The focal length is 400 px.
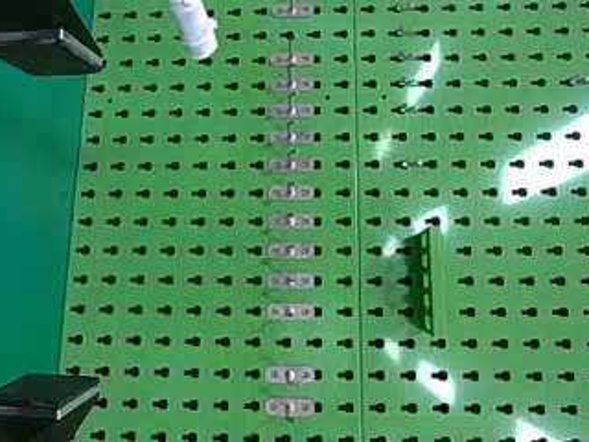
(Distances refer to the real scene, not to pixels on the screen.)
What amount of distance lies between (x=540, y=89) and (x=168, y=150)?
0.668 m

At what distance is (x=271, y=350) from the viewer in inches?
25.44

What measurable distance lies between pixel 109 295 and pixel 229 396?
0.264 metres

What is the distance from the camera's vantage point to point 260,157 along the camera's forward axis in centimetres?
70.0

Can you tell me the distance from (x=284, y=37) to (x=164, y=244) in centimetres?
43.9

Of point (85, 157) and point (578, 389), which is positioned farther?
point (85, 157)

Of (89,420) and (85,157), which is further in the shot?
(85,157)

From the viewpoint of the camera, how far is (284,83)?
0.719m

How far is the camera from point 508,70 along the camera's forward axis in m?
0.706

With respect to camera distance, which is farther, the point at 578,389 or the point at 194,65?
the point at 194,65

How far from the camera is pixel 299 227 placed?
0.677 m

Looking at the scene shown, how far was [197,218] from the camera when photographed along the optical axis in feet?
2.260

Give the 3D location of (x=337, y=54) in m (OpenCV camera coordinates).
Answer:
(0.079, -0.304, 0.725)

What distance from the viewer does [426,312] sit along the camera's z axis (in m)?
0.605

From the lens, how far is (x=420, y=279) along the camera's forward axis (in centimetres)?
64.3

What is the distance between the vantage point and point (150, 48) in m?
0.744

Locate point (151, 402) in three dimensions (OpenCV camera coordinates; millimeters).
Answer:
(-232, 295, 641)

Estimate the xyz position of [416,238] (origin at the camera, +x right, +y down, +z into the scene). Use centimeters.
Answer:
(20.2, 2.9, 65.5)

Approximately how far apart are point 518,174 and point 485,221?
3.89 inches

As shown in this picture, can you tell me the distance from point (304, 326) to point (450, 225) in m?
0.296

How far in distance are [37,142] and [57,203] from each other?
10.4 cm
